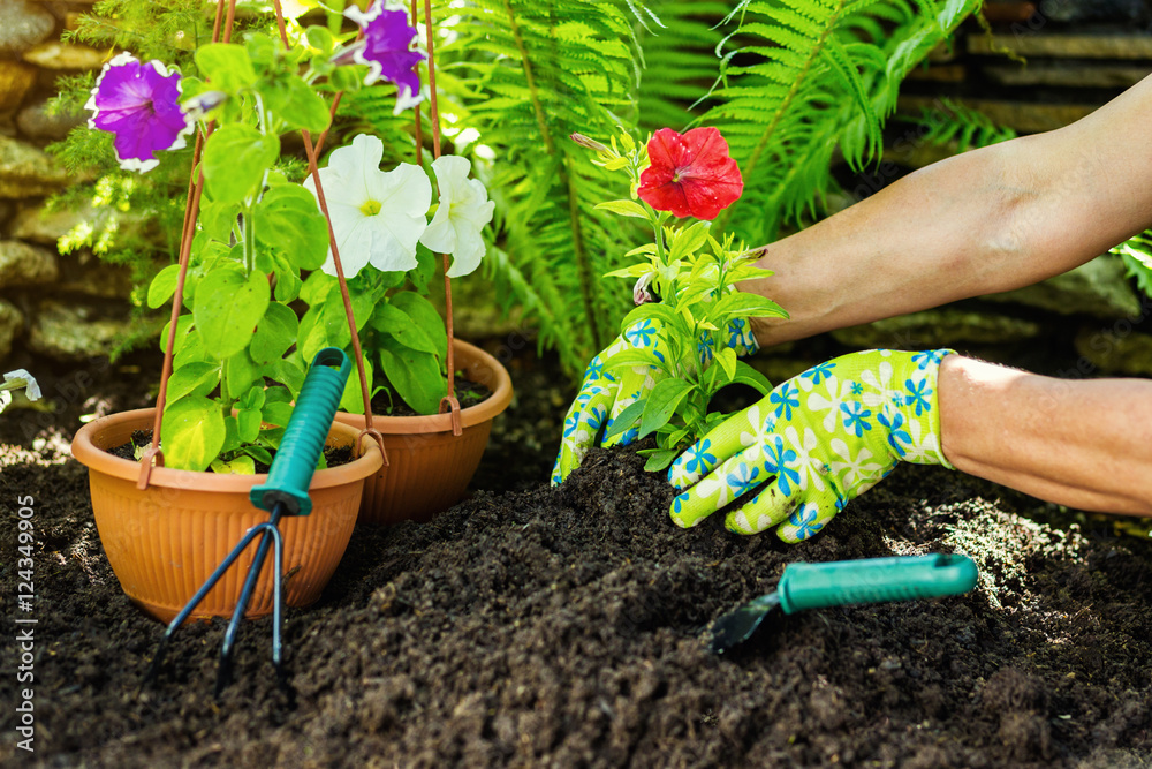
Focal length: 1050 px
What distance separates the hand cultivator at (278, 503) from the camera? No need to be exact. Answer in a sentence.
The distance between the lens and the hand cultivator at (278, 503) is 59 cm.
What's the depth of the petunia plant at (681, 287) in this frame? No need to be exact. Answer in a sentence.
From where the picture was taken, the petunia plant at (681, 287) is about 73 cm away.
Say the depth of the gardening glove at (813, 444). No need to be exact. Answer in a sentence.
From the lens, the gardening glove at (813, 444) is about 70 cm away.
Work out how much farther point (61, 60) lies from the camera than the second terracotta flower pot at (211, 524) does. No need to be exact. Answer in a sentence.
Relative to the camera, point (61, 60) is deeper than the second terracotta flower pot at (211, 524) by 34 cm.
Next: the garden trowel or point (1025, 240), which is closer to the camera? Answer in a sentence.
The nearer to the camera, of the garden trowel and point (1025, 240), is the garden trowel.
